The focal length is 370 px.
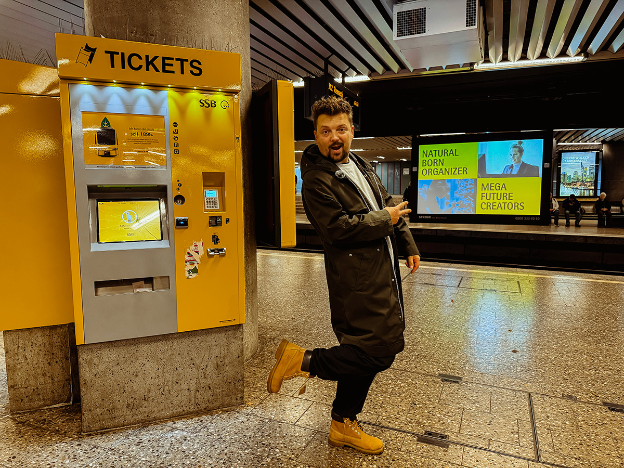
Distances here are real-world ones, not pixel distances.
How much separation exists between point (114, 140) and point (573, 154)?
20842 mm

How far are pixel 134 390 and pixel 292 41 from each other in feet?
24.3

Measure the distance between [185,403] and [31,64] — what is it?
2197 millimetres

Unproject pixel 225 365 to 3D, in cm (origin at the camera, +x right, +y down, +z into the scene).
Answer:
(-55, 83, 234)

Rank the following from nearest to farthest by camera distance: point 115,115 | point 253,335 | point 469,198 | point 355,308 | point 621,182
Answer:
point 355,308
point 115,115
point 253,335
point 469,198
point 621,182

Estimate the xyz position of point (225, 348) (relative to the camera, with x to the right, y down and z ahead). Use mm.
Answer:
(-550, 725, 2344)

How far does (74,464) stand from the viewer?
183cm

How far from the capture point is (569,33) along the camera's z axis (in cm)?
721

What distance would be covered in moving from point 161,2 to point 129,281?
5.80 feet

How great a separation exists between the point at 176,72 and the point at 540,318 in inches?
164

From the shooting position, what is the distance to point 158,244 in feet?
7.04

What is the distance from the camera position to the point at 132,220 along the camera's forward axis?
6.94ft

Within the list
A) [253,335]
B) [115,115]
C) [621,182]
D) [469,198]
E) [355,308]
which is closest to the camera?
[355,308]

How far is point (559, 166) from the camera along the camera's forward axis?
57.8ft

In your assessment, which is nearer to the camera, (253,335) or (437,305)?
(253,335)

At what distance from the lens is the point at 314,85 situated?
6.17 metres

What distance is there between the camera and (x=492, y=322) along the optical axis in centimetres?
387

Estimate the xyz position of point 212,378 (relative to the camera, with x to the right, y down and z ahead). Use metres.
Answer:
(-0.62, 0.90, 2.31)

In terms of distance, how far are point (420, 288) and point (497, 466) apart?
140 inches

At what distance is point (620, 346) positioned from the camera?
10.8ft

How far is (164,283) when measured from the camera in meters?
2.23

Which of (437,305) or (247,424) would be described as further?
(437,305)
